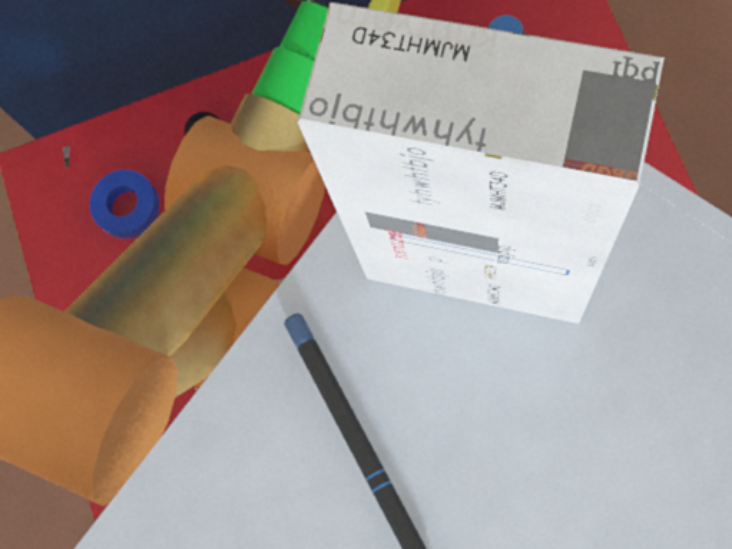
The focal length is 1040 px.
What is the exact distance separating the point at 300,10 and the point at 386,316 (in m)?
0.458

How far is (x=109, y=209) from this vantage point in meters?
1.024

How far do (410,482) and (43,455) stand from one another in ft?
0.790

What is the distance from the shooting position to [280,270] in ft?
3.284

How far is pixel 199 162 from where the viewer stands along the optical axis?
0.817 meters

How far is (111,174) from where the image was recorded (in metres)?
1.025

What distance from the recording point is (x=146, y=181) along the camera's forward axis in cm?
101.9

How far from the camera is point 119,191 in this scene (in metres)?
1.032

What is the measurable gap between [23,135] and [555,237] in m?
1.681

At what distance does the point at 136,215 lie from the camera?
3.316ft

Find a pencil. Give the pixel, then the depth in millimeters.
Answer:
(363, 452), 436 millimeters

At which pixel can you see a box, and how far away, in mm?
(477, 155), 281 mm

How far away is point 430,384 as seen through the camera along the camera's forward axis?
0.449 m

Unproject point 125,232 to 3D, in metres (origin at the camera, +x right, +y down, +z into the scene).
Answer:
(-0.234, -0.040, 1.009)

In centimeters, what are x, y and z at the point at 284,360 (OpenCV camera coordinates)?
(-3.6, 3.8, 45.9)
